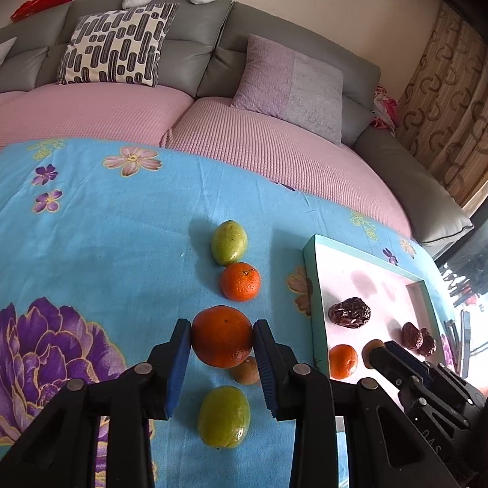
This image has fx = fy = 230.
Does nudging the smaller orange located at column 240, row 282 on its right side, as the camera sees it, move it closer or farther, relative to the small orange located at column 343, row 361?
farther

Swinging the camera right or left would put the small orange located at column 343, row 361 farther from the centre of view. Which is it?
left

